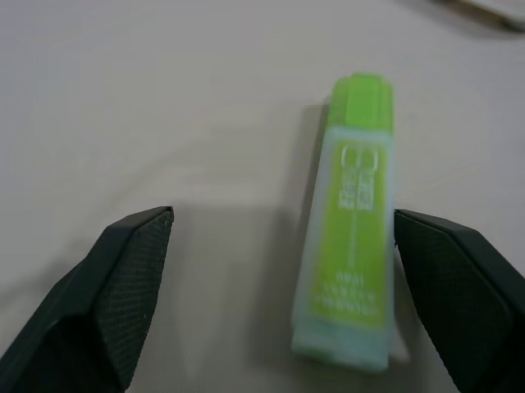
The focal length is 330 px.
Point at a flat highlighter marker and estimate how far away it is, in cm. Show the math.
Position in the image: (352, 220)
Opposite edges: (310, 216), (393, 224)
Apparent size = √((393 − 310)² + (224 − 216)²) = 83 px
Physical size ≈ 2.4 cm
Distance from the camera = focal length × physical size ÷ apparent size = 330 × 2.4 ÷ 83 = 9.5 cm
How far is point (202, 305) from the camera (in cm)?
9.4
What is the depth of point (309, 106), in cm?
13.7
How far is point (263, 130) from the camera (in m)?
0.130
